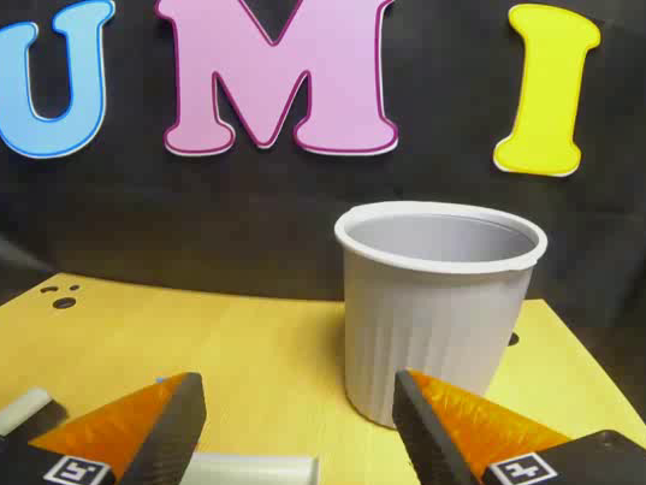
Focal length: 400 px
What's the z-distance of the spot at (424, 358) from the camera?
about 12.6 in
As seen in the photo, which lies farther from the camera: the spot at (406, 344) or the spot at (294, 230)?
the spot at (294, 230)
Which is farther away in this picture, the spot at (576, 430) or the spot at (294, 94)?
the spot at (294, 94)
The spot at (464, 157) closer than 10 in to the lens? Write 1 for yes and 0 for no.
0
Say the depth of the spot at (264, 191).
about 23.9 in
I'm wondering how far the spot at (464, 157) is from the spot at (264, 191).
about 12.9 in
